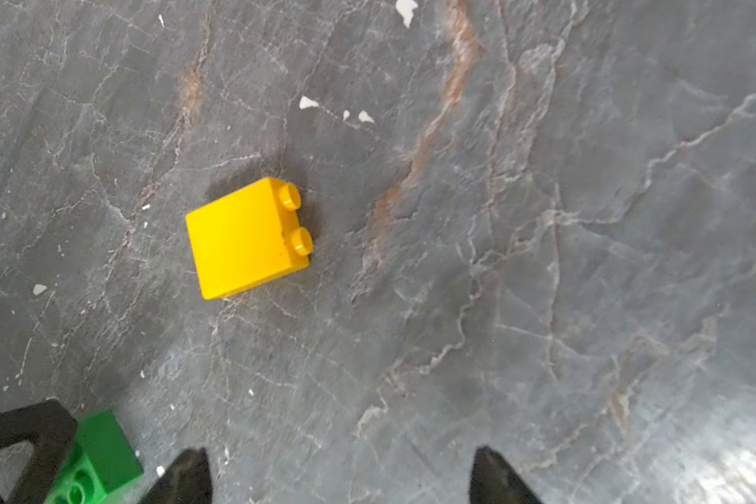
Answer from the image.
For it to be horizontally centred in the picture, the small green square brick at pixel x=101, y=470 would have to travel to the right.
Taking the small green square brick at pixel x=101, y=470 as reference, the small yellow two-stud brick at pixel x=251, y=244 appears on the right side in the photo.
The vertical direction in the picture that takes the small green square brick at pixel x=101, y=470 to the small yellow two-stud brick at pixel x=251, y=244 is up.
